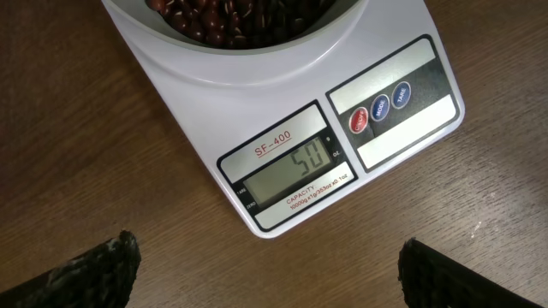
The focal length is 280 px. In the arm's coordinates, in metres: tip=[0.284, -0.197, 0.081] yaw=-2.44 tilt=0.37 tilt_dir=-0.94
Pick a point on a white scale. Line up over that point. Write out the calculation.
White scale: pixel (305, 114)
Where the gripper would land: (269, 200)
Offset right in the picture ~ 0.020 m
Offset up in the picture ~ 0.051 m
Picture right, in the arm's axes = (cos(yaw), sin(yaw)) = (cos(-2.44), sin(-2.44)) = (-0.764, -0.645)
Picture up, in the arm's axes = (-sin(yaw), cos(yaw)) = (0.645, -0.764)
Move = offset right * picture right + offset up * picture up = 0.020 * (-0.764, -0.645) + 0.051 * (0.645, -0.764) = (0.018, -0.052) m
Goal = tip + move = (0.284, -0.197) + (0.018, -0.052) = (0.302, -0.249) m
Length of the move = sqrt(0.018**2 + (-0.052)**2) = 0.055 m
Lined up before the move (within 0.02 m)? 0.055 >= 0.02, so no
